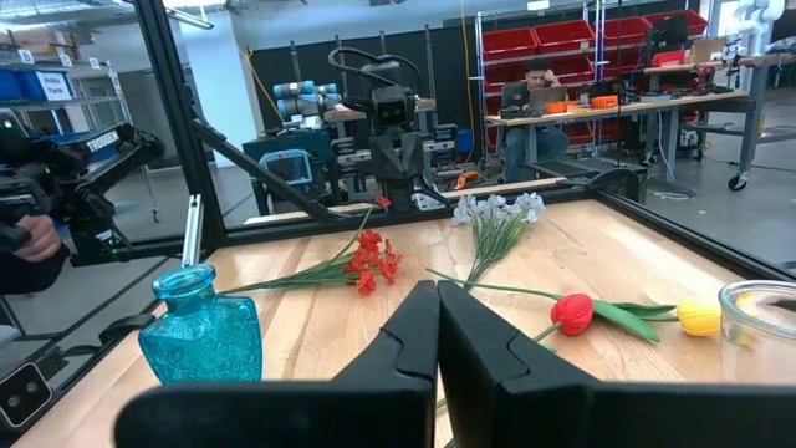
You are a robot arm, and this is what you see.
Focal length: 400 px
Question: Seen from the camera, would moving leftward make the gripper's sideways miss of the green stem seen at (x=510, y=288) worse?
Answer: yes

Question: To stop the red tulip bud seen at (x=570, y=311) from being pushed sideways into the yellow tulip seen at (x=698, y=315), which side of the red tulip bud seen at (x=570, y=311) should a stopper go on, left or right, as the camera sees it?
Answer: right

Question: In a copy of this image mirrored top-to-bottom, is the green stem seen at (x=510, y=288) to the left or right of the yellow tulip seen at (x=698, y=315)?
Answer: left

